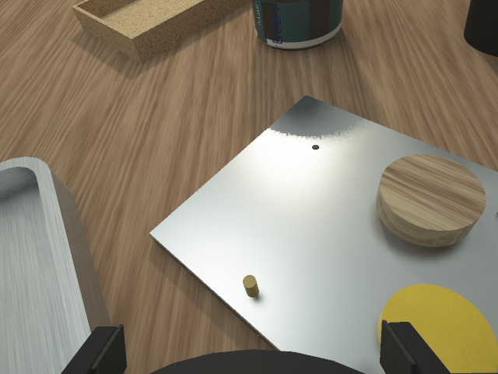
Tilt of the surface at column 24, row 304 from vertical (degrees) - 90 deg
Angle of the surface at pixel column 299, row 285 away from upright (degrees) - 90 deg
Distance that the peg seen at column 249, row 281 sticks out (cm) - 1.1 centimetres
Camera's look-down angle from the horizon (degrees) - 51 deg
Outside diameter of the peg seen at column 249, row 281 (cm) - 0.6 centimetres
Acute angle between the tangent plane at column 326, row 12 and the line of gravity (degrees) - 0 deg
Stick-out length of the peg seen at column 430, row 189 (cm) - 1.4 centimetres
